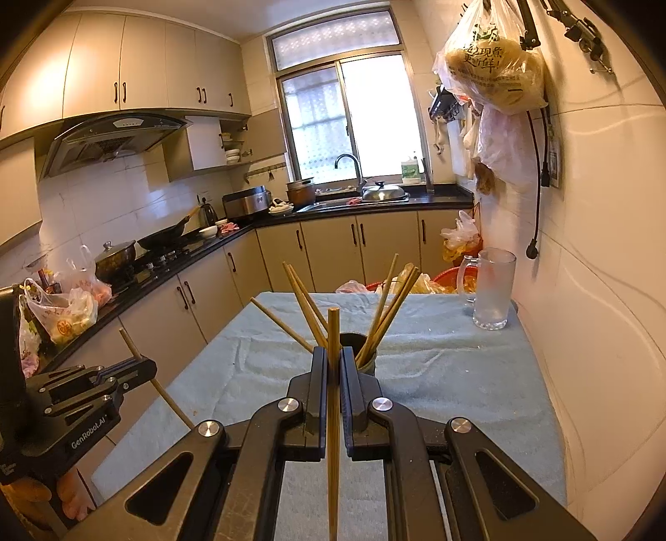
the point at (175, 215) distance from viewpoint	1.6 m.
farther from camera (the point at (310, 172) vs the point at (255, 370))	The point at (310, 172).
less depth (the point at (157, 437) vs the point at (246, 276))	The point at (157, 437).
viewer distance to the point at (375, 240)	1.5 m.
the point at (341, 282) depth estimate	1.7 m.
